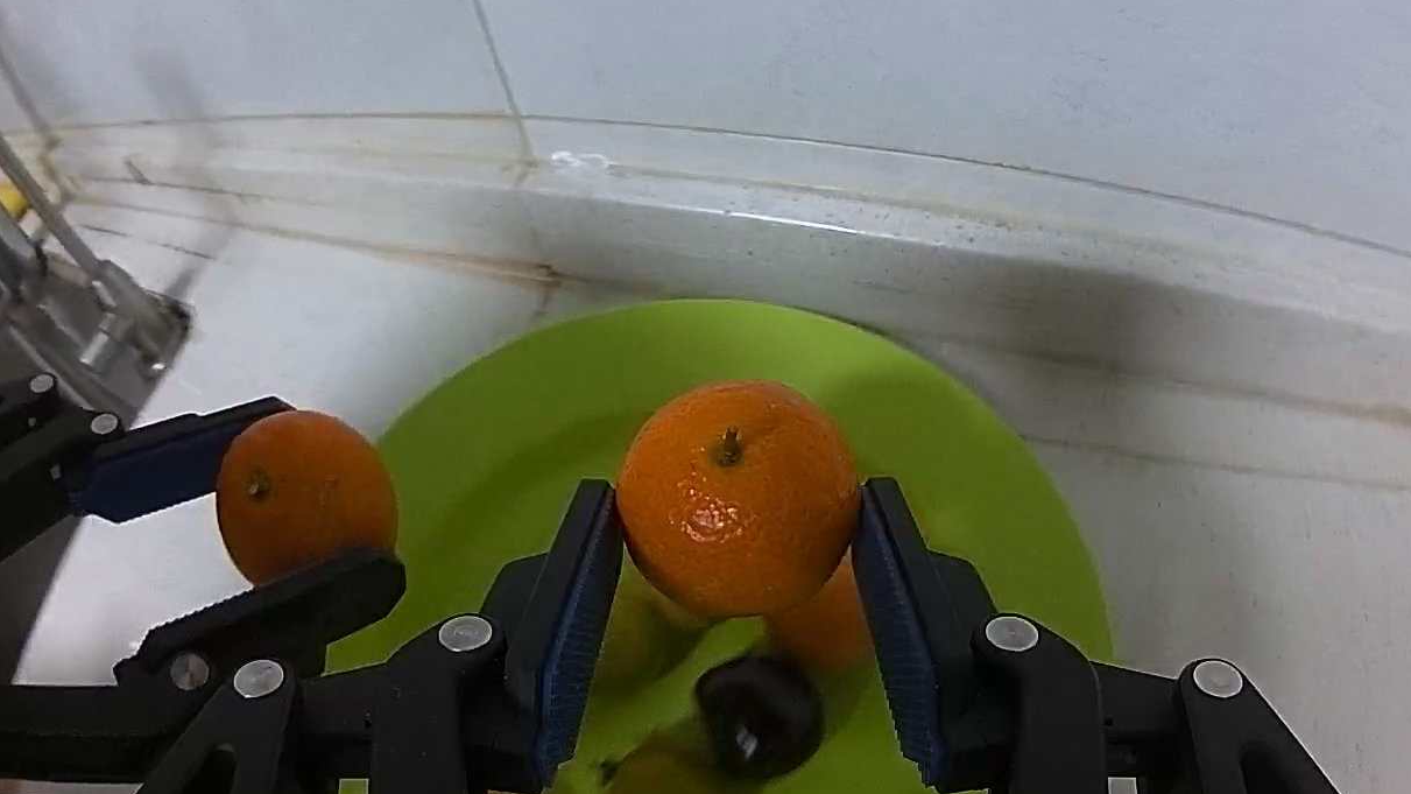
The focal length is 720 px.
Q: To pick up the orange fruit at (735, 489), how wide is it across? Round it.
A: 0.04 m
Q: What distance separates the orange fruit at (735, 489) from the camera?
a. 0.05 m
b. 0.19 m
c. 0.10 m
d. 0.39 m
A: c. 0.10 m
